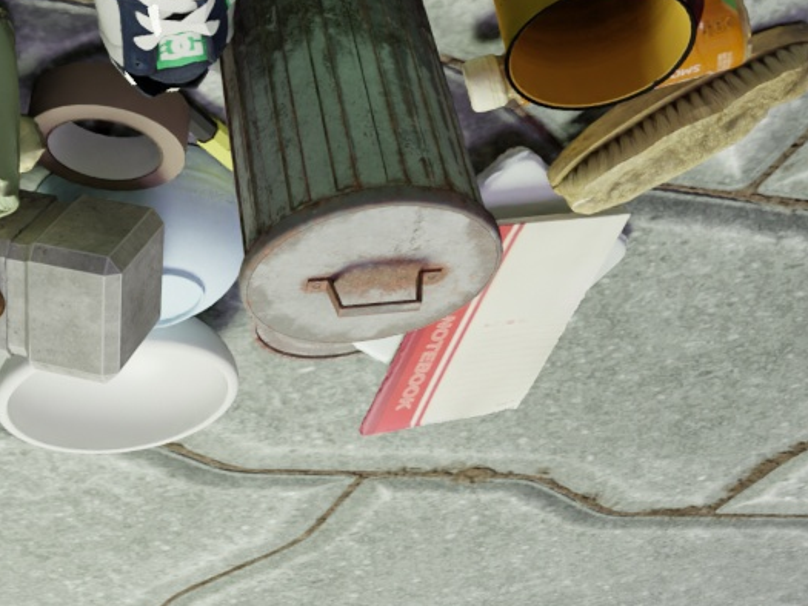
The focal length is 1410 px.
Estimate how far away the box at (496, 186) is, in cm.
102.1
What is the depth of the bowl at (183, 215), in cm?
92.3
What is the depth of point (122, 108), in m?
0.811
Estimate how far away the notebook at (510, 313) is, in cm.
102.1
